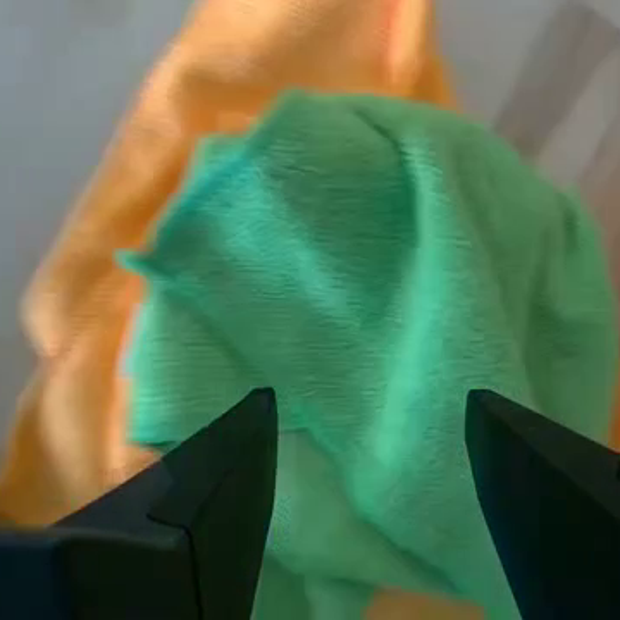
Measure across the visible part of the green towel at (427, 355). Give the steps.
Real size ≈ 15.7 cm
Edges: (130, 357), (616, 354)
Apparent size = √((616 − 130)² + (357 − 354)²) = 486 px
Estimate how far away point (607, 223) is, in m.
0.23
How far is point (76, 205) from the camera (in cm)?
19.6
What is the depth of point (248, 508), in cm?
8.1
